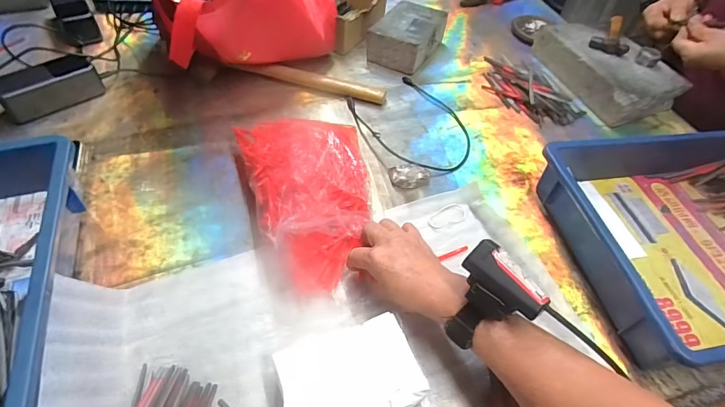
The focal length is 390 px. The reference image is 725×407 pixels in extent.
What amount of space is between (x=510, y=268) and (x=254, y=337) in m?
0.262

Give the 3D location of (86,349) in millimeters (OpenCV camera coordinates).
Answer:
(-257, 136, 364)

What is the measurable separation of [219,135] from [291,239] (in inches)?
9.79

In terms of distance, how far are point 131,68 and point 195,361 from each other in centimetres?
53.7

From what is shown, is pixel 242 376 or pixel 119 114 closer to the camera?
pixel 242 376

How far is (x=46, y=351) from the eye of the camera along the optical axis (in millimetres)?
336

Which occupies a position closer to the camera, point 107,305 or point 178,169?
point 107,305

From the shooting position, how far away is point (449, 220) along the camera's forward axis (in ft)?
1.685

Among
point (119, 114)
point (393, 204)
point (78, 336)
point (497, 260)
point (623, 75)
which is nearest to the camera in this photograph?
point (497, 260)

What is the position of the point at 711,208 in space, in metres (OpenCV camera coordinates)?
(0.503, 0.007, 0.564)

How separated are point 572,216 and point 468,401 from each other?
255 mm

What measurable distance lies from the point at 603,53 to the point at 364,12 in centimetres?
44.8

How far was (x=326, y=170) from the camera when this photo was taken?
45.5cm

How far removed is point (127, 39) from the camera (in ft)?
2.372

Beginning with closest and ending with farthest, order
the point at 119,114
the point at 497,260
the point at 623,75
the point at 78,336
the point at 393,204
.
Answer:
the point at 497,260
the point at 78,336
the point at 393,204
the point at 119,114
the point at 623,75

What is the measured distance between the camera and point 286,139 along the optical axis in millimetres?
493

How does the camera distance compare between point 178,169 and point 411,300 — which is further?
point 178,169

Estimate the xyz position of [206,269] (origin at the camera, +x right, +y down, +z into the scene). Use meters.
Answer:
(-0.179, 0.076, 0.451)

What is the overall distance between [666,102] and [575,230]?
422mm

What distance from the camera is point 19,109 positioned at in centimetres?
56.1

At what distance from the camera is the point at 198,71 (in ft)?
2.195

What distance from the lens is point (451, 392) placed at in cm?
38.4

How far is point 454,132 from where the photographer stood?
2.066 ft
